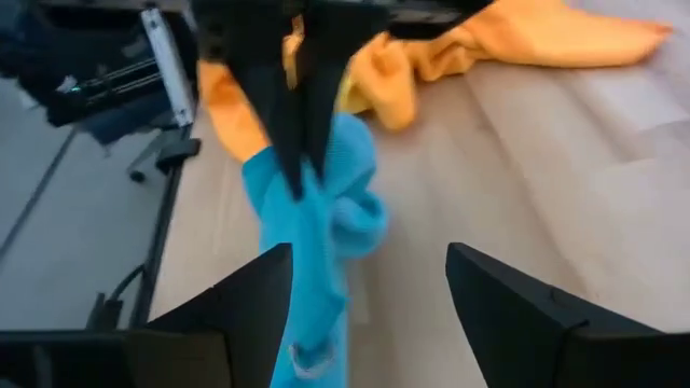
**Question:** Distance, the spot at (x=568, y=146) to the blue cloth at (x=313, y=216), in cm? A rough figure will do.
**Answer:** 24 cm.

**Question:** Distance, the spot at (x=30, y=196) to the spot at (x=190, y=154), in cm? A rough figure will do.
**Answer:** 236 cm.

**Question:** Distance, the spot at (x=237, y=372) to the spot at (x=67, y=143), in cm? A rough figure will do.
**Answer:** 300 cm.

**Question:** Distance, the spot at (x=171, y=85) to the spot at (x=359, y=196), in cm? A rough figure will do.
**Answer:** 40 cm.

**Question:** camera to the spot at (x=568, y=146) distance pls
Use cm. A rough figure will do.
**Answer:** 29 cm.

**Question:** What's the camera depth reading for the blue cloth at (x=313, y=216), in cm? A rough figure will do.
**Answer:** 17 cm.

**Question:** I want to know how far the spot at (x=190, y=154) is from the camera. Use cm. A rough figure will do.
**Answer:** 43 cm.

